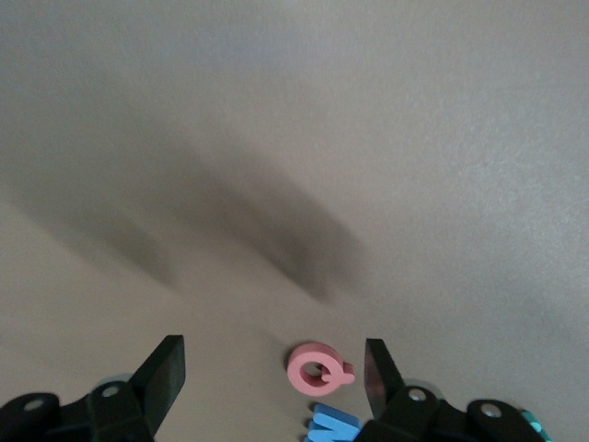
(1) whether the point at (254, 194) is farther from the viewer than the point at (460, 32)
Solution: yes
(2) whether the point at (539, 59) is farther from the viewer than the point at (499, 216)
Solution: no
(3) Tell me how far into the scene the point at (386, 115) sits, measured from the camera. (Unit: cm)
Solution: about 16 cm
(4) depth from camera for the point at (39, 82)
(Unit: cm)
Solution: about 18 cm
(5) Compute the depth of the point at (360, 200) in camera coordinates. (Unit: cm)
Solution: about 18 cm
